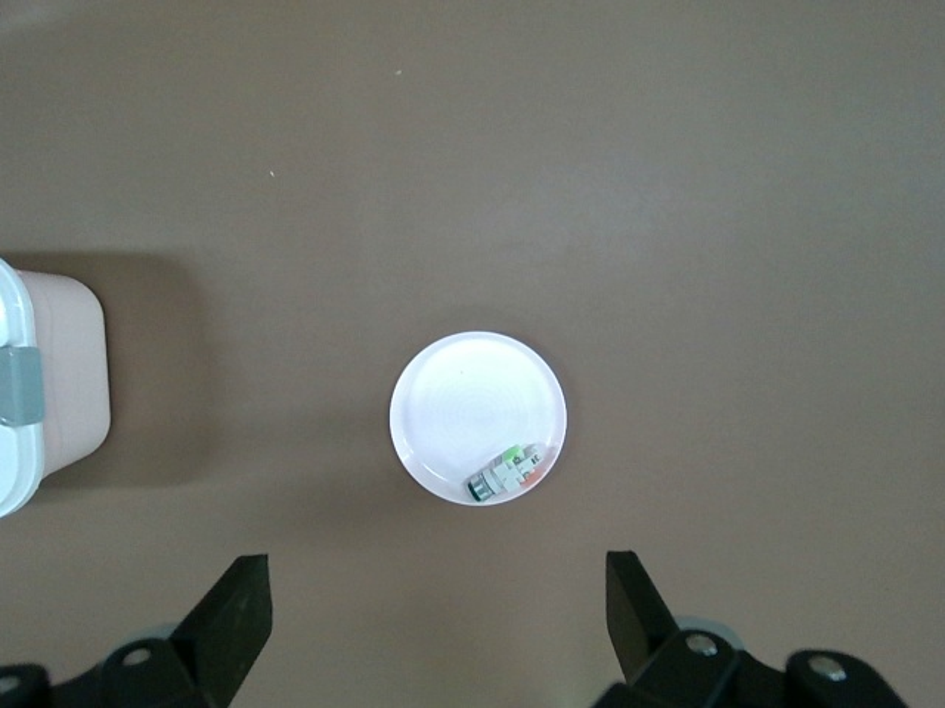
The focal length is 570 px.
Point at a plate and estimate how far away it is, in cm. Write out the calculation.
Location: (477, 394)
Opposite edges: (390, 418), (566, 418)
Span in pixels = 566 - 390 = 176 px
Actual span ≈ 18.6 cm
Depth = focal length * actual span / span in pixels = 570 * 18.6 / 176 = 60.2 cm
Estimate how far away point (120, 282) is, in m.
0.614
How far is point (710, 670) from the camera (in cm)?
9.7
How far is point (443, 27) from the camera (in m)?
0.578
